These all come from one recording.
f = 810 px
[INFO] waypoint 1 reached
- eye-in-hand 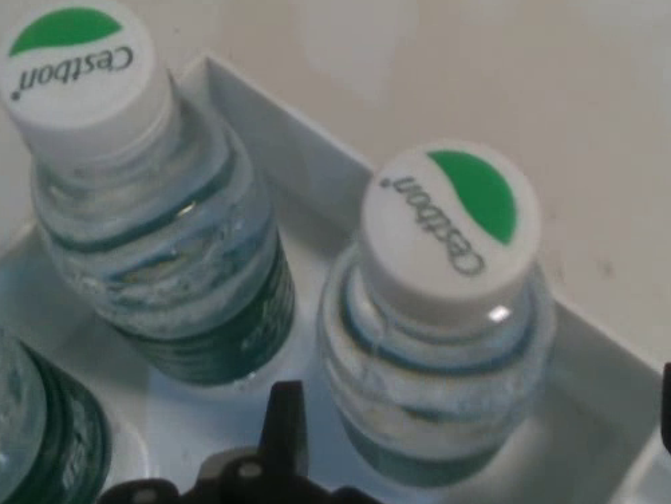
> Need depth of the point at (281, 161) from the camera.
33.8 cm
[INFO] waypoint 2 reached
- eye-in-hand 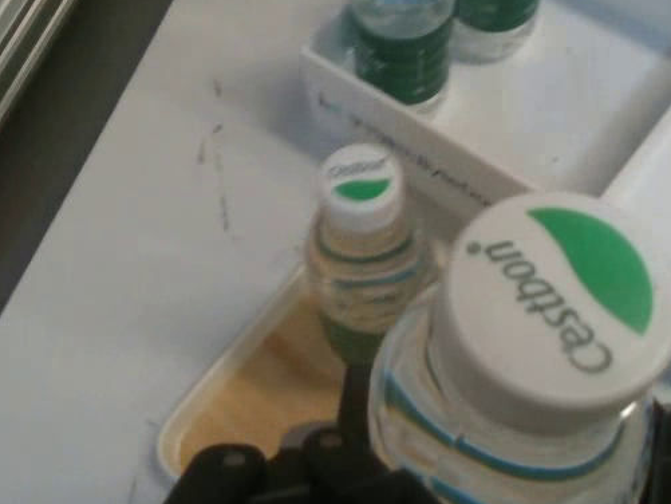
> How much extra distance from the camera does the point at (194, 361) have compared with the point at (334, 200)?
17.9 cm
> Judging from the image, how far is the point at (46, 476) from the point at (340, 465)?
39.1 cm
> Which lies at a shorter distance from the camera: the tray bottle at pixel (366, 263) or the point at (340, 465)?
the point at (340, 465)
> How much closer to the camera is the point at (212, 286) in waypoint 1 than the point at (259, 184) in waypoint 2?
31.8 cm
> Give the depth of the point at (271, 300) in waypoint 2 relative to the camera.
49.0 cm
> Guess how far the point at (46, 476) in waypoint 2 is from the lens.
46.4 cm
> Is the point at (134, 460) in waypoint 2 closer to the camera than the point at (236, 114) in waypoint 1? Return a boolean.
false
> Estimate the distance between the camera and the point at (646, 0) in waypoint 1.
39.4 cm
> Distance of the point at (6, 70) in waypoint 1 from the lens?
15.7 cm
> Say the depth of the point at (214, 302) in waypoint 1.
22.6 cm
